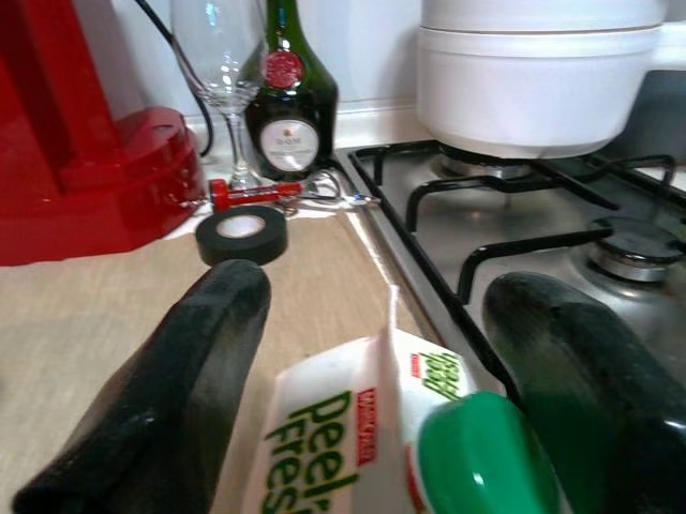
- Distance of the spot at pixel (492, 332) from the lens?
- The camera is 9.9 cm from the spot at pixel (492, 332).
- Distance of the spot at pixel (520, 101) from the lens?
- The camera is 31.9 cm from the spot at pixel (520, 101).
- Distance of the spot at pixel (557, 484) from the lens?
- The camera is 7.2 cm from the spot at pixel (557, 484).
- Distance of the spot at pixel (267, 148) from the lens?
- The camera is 40.9 cm from the spot at pixel (267, 148).
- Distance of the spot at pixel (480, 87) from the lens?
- The camera is 32.8 cm from the spot at pixel (480, 87).
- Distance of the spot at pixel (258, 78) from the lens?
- The camera is 37.4 cm from the spot at pixel (258, 78).
